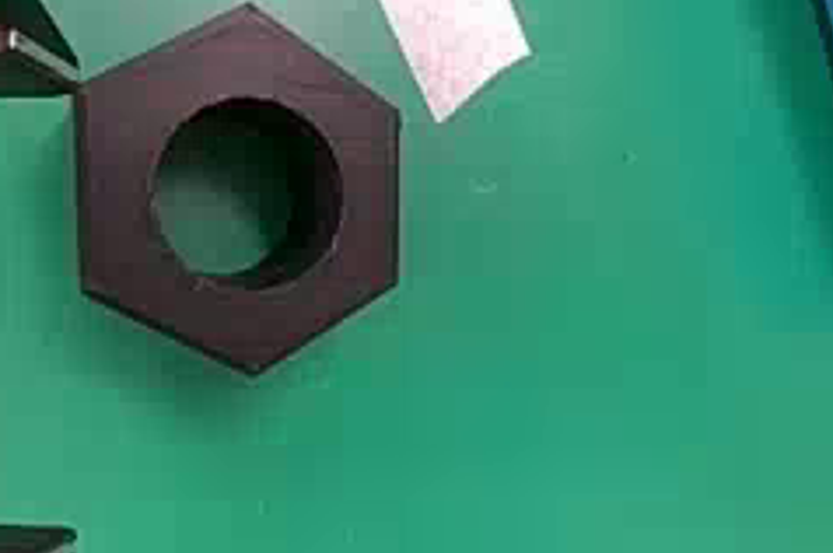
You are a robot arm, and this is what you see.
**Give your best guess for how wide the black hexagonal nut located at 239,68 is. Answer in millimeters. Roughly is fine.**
83

